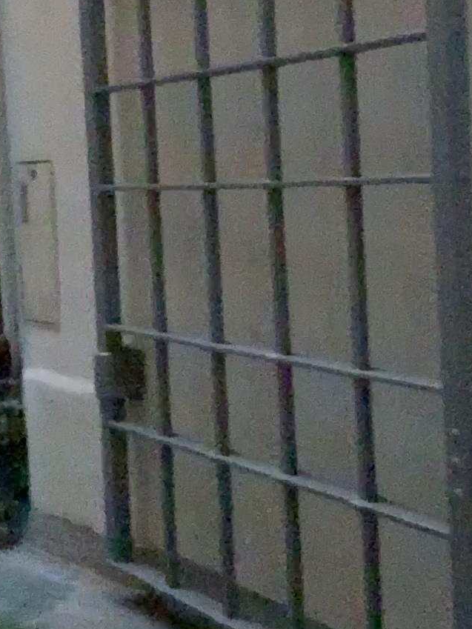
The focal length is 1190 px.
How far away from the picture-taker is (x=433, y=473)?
136 centimetres

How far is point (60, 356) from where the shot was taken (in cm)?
208

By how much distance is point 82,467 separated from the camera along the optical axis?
2061mm

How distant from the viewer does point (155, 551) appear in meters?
1.93

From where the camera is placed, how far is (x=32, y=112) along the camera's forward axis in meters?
2.08

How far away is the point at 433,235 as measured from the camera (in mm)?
1239

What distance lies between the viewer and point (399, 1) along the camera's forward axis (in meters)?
1.31

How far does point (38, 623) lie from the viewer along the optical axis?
1818 millimetres

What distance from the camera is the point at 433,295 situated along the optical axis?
1255 millimetres
